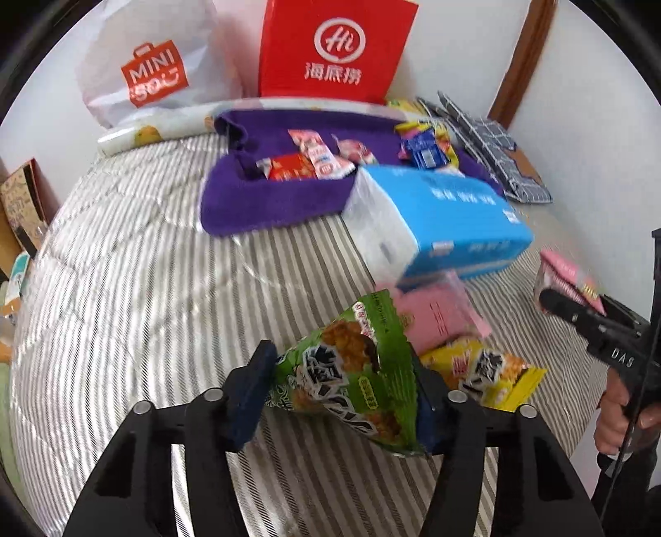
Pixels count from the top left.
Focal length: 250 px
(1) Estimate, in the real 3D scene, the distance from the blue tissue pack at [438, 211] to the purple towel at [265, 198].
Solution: They're about 12.0 cm apart.
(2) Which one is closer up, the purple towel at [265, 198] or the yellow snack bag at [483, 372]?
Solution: The yellow snack bag is nearer the lens.
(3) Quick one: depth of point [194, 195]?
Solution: 20.4 cm.
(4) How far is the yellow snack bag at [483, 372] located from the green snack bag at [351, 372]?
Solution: ~7.2 cm
